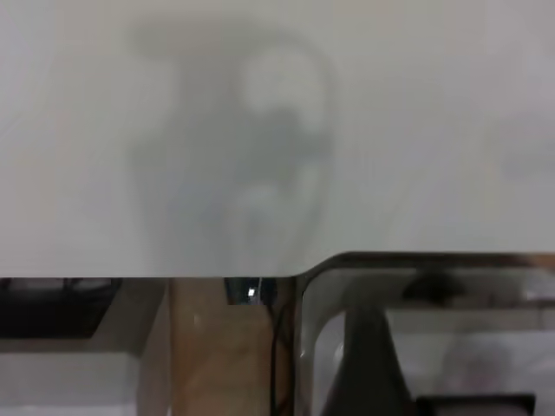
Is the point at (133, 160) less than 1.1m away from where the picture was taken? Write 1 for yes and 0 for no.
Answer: 1
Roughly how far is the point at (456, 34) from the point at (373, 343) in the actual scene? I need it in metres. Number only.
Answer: 0.39
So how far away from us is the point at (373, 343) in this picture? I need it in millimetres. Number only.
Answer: 102
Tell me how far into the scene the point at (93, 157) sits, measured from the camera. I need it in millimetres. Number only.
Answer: 438
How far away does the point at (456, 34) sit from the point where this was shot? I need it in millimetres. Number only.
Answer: 431
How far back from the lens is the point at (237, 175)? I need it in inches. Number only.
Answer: 18
